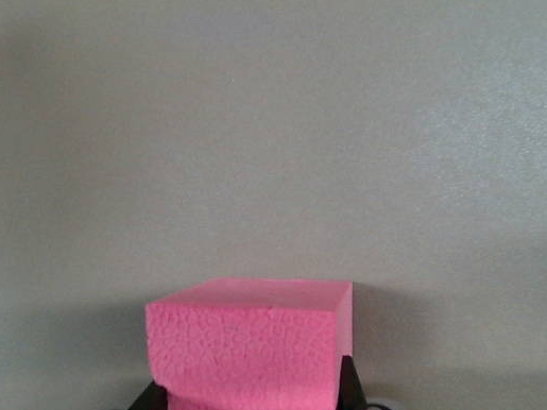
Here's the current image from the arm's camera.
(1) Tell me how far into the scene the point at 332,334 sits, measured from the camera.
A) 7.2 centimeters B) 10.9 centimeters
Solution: B
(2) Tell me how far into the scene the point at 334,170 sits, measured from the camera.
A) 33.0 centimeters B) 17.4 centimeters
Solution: B
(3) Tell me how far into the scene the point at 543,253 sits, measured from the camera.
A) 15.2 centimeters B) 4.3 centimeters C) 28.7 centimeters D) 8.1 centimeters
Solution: A
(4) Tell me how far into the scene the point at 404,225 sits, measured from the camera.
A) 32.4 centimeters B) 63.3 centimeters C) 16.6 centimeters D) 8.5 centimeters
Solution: C
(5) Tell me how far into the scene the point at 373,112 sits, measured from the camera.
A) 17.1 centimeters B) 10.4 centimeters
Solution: A
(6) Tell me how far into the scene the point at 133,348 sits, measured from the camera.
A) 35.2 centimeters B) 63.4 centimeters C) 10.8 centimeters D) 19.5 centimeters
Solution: D
